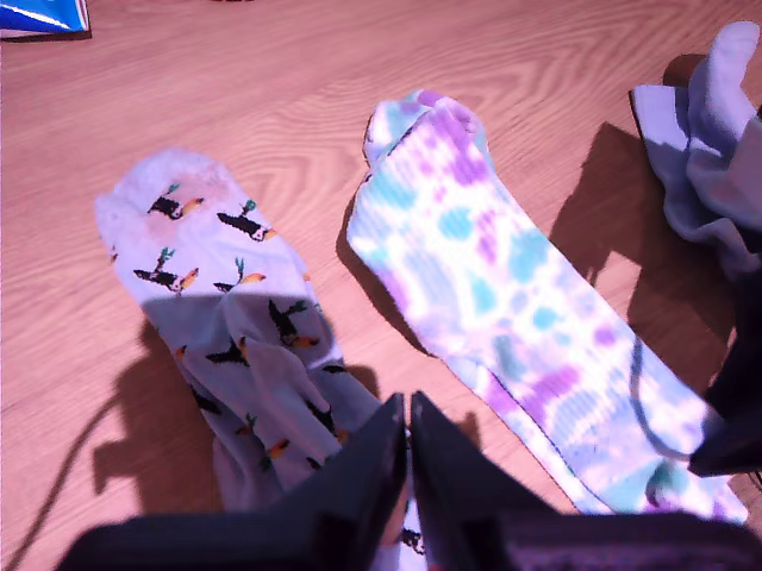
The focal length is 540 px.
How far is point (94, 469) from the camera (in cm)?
25.6
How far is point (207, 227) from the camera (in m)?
0.27
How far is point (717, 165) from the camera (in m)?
0.34
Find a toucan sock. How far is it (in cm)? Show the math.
Pixel: (226, 320)
Opposite edges: (172, 350), (308, 277)
Size in pixels = sqrt((308 - 172)^2 + (350 - 277)^2) = 154 px
Actual size: about 7.4 cm
Distance from the camera = focal length * actual size / size in pixels = 540 * 7.4 / 154 = 25.9 cm
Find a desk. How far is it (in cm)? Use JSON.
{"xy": [275, 85], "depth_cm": 34.6}
